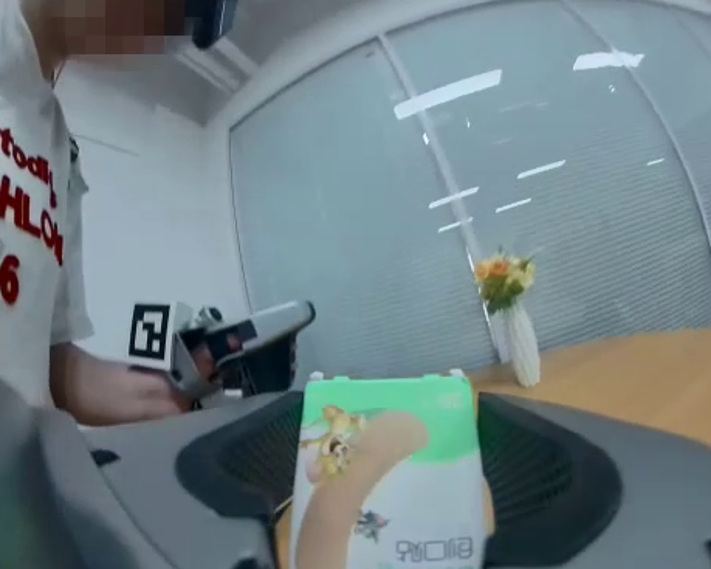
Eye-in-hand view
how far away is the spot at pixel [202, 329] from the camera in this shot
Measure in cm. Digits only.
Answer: 20.2
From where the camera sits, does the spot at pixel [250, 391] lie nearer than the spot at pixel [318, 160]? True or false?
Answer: true
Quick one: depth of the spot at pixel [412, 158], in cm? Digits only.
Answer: 82.0
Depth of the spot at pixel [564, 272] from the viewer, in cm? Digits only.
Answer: 59.5
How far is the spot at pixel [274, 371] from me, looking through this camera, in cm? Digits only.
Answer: 24.8
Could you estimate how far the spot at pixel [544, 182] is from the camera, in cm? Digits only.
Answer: 61.2
